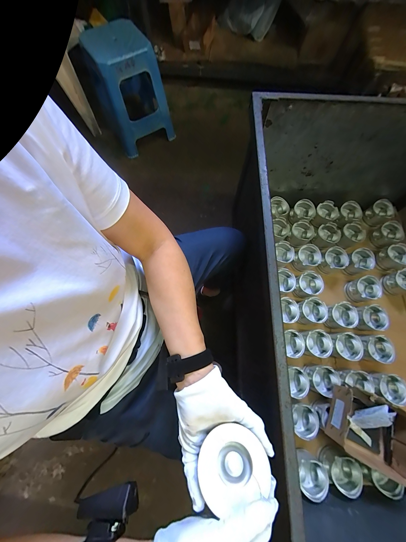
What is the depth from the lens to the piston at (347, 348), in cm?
74.9
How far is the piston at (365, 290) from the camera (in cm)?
82.6
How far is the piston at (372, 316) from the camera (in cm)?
78.8
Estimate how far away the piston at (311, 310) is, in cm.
78.1
